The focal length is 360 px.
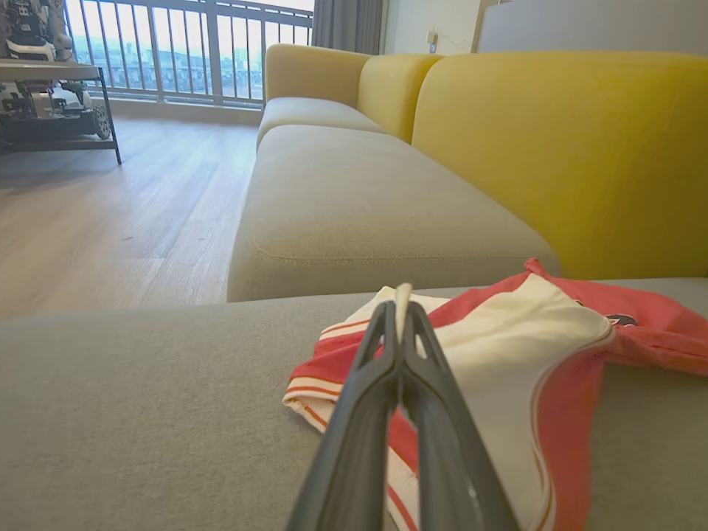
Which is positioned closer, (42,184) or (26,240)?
(26,240)

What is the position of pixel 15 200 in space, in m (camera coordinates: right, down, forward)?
(-1.290, -0.248, 1.492)

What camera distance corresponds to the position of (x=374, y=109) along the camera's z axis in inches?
81.57

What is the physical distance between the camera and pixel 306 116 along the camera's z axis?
1655mm

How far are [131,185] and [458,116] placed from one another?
146.5cm

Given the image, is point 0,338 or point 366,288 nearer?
point 0,338

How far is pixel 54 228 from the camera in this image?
1.292 meters

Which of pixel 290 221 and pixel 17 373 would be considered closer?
pixel 17 373

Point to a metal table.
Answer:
[14, 82]

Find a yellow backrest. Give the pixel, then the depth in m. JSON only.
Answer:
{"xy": [588, 147], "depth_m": 0.611}

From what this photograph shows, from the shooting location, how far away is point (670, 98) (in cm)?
48.8

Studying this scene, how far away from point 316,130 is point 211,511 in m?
1.328

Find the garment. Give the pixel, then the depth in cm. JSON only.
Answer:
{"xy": [552, 331], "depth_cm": 14.9}

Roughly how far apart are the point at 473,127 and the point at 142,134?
8.263 ft

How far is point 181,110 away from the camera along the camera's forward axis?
337.6 cm

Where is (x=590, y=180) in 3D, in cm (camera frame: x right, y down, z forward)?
(42.2, -15.4, 60.3)

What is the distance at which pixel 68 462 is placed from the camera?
0.657ft

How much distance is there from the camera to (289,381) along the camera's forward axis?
0.776ft

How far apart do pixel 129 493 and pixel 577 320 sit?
0.769 ft

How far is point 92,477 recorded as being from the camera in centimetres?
19.2
